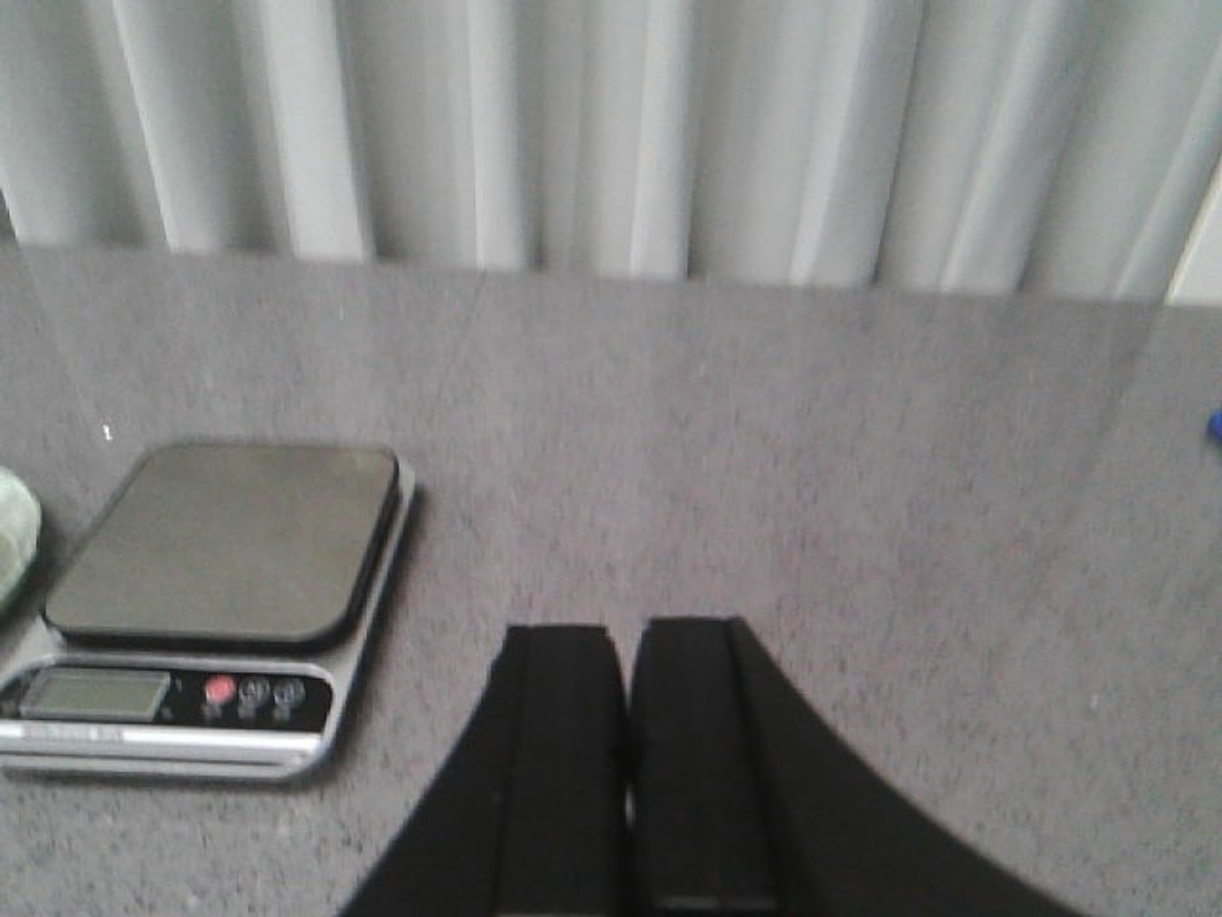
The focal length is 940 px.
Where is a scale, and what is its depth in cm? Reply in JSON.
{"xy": [193, 648], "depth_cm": 41.3}
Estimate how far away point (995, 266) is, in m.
0.779
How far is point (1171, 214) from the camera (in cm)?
74.1
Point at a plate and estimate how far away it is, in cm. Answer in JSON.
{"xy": [27, 520], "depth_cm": 48.4}
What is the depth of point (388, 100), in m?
0.739
